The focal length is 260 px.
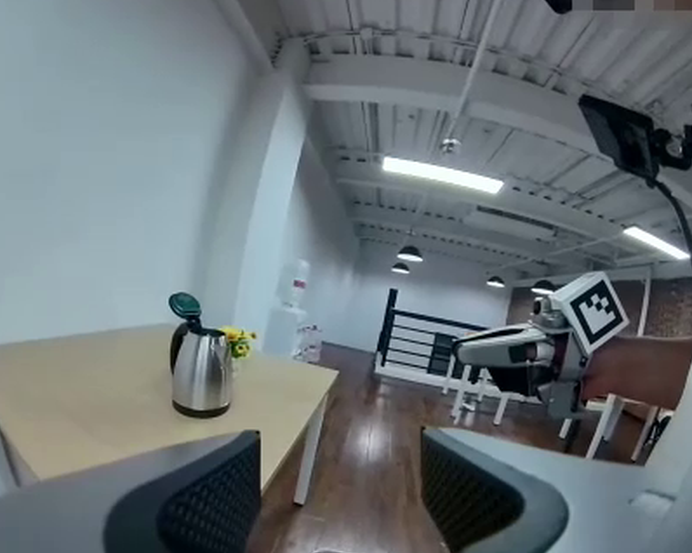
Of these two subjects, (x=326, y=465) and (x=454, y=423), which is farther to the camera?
(x=454, y=423)

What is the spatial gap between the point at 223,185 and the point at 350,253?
3.759 meters

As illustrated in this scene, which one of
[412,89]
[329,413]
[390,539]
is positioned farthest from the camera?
[329,413]

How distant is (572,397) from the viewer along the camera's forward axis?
0.732 feet

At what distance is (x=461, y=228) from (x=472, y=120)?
2.728m

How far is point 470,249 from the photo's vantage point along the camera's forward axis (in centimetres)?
490.1

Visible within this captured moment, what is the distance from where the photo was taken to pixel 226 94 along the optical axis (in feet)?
4.641

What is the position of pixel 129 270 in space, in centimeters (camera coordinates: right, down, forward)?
(-101.8, -4.9, 102.8)

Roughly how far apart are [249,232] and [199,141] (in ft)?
2.038

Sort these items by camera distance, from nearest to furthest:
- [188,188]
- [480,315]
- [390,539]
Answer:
[390,539]
[188,188]
[480,315]

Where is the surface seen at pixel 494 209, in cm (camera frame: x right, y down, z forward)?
(239.6, -111.5, 392.4)

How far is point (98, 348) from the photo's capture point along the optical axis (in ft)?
2.357

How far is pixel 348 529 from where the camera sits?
0.945m

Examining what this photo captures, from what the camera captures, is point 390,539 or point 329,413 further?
point 329,413

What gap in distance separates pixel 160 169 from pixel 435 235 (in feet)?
15.241

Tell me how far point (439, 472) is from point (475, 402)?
12.190ft

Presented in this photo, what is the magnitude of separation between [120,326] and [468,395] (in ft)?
12.312

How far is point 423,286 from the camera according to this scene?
501.5cm

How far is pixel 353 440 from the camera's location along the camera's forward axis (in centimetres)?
182.6

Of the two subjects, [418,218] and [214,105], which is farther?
[418,218]

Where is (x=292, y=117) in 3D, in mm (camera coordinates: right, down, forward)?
(-396, -1226, 1851)

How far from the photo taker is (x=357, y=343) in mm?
4997

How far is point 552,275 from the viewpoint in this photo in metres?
4.709
